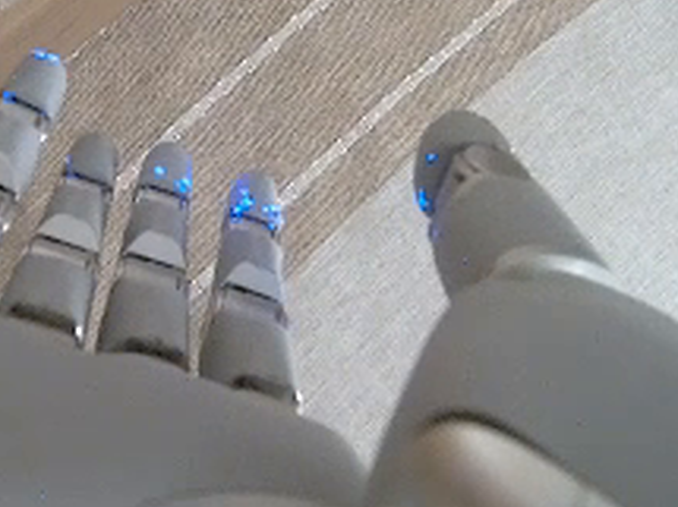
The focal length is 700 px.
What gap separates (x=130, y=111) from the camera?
0.579 metres

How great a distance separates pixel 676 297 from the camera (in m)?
0.804

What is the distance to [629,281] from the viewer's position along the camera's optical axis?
2.568 feet

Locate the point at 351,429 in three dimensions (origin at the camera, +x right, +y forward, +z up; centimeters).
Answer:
(0.5, 67.7, -14.9)

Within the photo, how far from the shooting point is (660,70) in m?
0.783

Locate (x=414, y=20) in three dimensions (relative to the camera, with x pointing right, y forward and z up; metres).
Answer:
(0.067, 0.677, 0.207)

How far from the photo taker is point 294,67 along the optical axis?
2.083ft

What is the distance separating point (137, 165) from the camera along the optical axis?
0.583 meters

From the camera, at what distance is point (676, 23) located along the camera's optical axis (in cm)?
78.8

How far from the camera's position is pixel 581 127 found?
752 millimetres

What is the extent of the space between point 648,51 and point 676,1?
6.1 cm

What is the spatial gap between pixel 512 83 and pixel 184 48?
1.072 ft

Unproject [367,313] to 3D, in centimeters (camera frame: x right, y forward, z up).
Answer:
(2.0, 67.6, -4.9)

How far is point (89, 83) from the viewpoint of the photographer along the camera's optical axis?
1.850ft

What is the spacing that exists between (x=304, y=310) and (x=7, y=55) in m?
0.339
